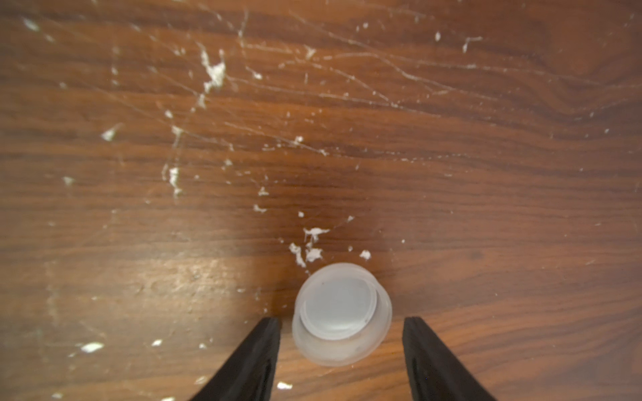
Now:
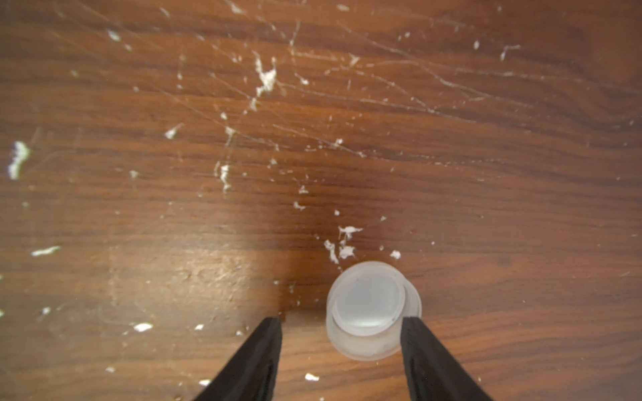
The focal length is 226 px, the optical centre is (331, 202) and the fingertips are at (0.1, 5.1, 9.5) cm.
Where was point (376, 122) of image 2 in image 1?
[337, 118]
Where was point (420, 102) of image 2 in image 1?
[383, 96]
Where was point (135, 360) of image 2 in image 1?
[85, 383]
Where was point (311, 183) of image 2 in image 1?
[272, 184]
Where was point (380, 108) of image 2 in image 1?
[341, 103]
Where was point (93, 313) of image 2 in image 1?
[32, 336]
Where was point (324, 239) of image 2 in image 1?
[289, 242]
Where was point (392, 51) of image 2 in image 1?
[350, 43]
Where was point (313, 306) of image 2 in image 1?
[281, 312]
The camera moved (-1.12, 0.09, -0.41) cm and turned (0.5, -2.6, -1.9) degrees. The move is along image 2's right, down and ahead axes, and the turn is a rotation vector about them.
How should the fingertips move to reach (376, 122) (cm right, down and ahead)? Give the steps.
Same point in image 1: (337, 118)
Lens distortion: small
Corrected for the turn = (337, 118) rotated by (-0.5, 2.6, 1.9) degrees = (350, 120)
Shift in x = 350 - 376 = -26 px
Pixels from centre = 350 - 331 = 19 px
Depth = (focal length · move right - pixels from centre · move ahead) / shift = (226 · (-1.12) - 19 · (-0.41)) / (-26) = (-253.12 - (-7.79)) / (-26) = -245.33 / (-26) = 9.4 cm
Right of the camera ≈ 1.9 cm
Down from the camera ≈ -3.1 cm
From the fingertips = (right, down, depth) - fingertips = (1.9, -3.1, 9.4) - (0.1, 5.1, 9.5) = (1.8, -8.2, -0.1) cm
Would the fingertips close on that exact spot? no
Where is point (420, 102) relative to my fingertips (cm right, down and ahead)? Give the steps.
Same point in image 1: (383, 96)
Lens distortion: small
Corrected for the turn = (383, 96) rotated by (-0.5, 2.6, 1.9) degrees = (397, 99)
Shift in x = 397 - 420 = -23 px
Pixels from centre = 397 - 331 = 66 px
Depth = (focal length · move right - pixels from centre · move ahead) / shift = (226 · (-1.12) - 66 · (-0.41)) / (-23) = (-253.12 - (-27.06)) / (-23) = -226.06 / (-23) = 9.8 cm
Right of the camera ≈ 3.9 cm
Down from the camera ≈ -4.1 cm
From the fingertips = (right, down, depth) - fingertips = (3.9, -4.1, 9.8) - (0.1, 5.1, 9.5) = (3.8, -9.2, 0.3) cm
Would the fingertips close on that exact spot? no
